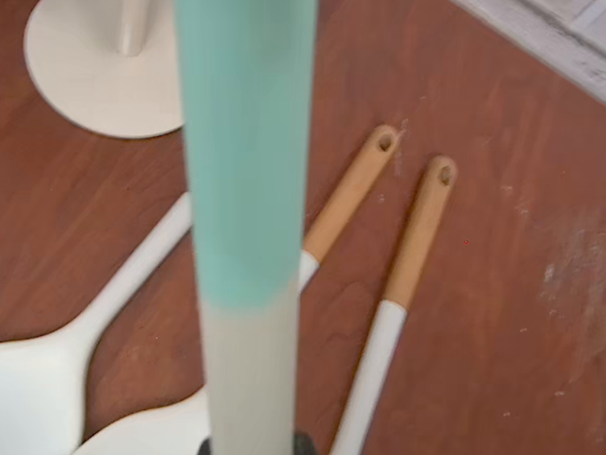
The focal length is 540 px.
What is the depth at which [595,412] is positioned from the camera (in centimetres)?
35.3

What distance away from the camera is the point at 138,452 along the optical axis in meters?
0.281

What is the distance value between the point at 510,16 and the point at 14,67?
1.450ft

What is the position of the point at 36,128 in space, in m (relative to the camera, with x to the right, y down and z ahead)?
(-0.168, -0.058, 0.323)

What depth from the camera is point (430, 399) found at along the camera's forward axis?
37.6 centimetres

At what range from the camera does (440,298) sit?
409 millimetres

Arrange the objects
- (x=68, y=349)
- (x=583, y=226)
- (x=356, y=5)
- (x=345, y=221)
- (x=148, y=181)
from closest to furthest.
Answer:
(x=68, y=349) < (x=148, y=181) < (x=345, y=221) < (x=583, y=226) < (x=356, y=5)

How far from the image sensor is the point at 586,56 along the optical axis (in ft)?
1.650

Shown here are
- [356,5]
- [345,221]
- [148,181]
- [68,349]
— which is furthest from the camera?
[356,5]

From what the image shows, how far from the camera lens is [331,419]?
1.118 feet

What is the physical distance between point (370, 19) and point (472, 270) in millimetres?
220

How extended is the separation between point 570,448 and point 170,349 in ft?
0.789

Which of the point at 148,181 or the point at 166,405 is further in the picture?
the point at 148,181

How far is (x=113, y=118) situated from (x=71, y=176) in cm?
4.5

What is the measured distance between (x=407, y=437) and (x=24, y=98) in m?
0.317

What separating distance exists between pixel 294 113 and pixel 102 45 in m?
0.352

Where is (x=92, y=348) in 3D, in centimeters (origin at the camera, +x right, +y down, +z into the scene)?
(-11.1, 5.7, 28.1)

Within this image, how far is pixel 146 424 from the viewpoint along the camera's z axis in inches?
11.39

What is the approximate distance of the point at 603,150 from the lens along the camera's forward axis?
1.505 feet

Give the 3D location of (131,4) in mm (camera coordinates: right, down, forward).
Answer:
(-109, -132, 322)

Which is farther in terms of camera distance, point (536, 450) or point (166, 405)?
point (536, 450)

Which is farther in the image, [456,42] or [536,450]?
[456,42]

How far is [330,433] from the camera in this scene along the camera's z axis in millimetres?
338
